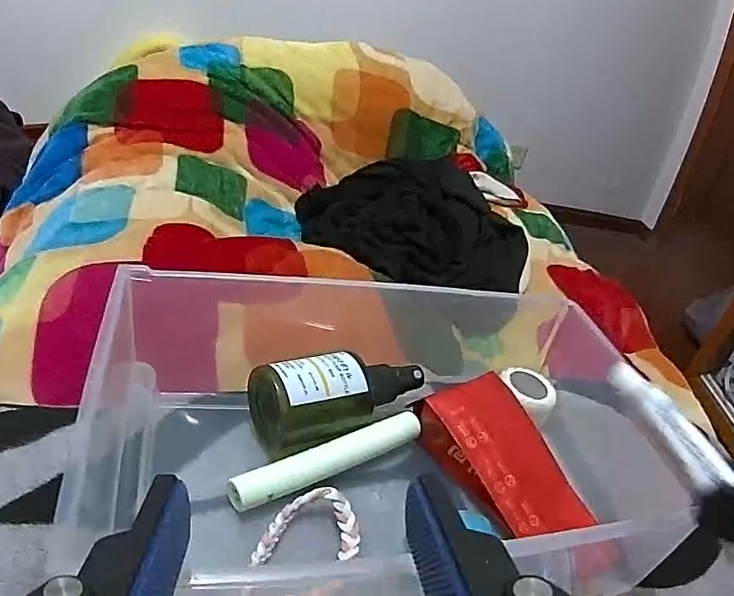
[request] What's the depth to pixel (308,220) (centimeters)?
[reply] 70.9 cm
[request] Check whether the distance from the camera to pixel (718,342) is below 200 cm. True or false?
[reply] true
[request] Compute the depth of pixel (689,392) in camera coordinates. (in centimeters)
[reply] 58.6 cm
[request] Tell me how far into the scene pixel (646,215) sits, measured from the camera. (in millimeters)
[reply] 2377 mm
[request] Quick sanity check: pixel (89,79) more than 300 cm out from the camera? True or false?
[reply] false
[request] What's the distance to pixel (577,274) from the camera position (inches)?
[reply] 29.2 in
